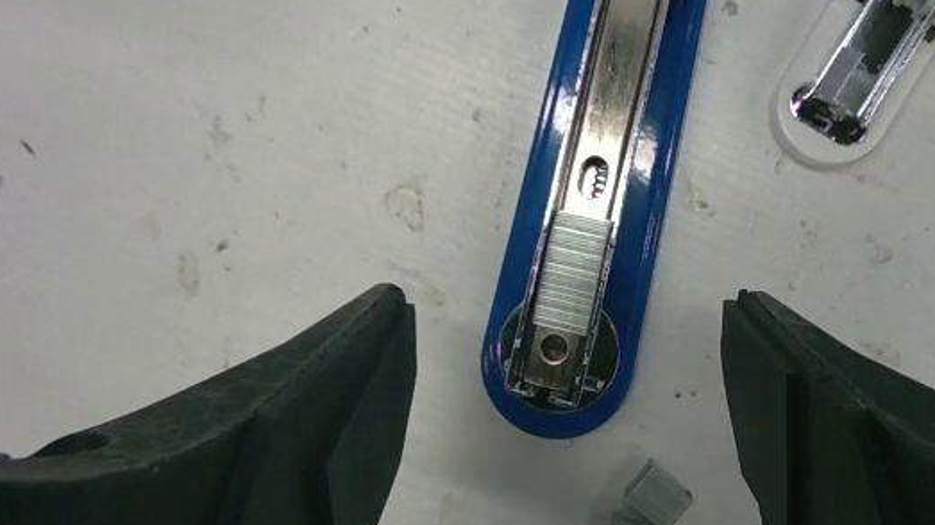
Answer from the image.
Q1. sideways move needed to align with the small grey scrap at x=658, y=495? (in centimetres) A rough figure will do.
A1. right 2

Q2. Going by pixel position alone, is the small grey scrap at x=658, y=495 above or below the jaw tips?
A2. below

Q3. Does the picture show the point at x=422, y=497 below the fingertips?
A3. yes

